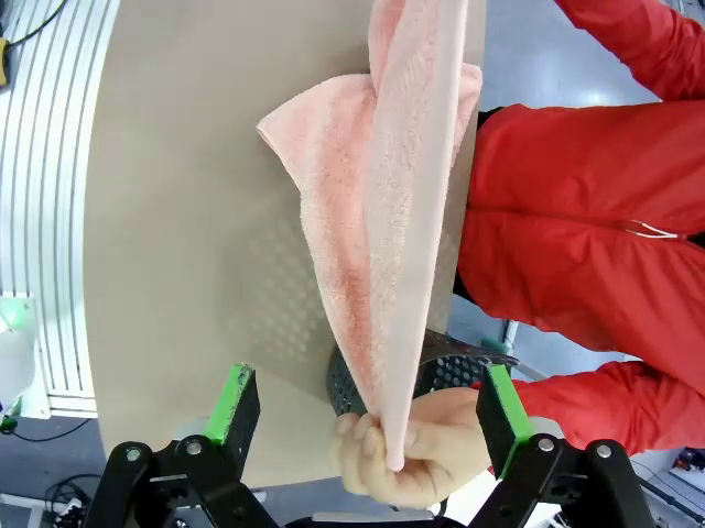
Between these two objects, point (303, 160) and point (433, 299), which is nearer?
point (303, 160)

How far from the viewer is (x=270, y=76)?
1.622ft

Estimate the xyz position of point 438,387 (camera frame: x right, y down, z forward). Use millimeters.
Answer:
(153, 208, 683)

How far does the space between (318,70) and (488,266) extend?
422 millimetres

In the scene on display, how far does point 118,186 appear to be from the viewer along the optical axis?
1.472 feet

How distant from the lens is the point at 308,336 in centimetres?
60.2

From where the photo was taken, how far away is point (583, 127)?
1.589 feet

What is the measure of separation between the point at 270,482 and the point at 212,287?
0.38 meters

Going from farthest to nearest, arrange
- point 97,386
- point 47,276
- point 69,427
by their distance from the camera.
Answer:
point 69,427 > point 47,276 > point 97,386

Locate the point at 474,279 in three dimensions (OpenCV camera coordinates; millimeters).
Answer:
(223, 15, 713)

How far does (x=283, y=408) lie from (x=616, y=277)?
0.53 meters

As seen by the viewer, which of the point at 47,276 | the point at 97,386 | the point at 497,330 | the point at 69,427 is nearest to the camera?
the point at 97,386

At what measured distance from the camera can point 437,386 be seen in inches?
27.10

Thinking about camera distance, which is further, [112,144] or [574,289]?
[574,289]

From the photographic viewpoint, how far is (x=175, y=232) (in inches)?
19.42

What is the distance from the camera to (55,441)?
4.189ft

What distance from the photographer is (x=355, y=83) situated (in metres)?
0.50

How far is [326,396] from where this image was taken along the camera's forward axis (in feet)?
2.10

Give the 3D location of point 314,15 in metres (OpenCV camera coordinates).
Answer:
(-0.057, -0.373, 0.495)

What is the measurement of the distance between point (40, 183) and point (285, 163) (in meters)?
0.44

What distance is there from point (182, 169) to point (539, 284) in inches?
20.81

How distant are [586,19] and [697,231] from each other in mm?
274

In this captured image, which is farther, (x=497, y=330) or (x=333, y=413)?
(x=497, y=330)
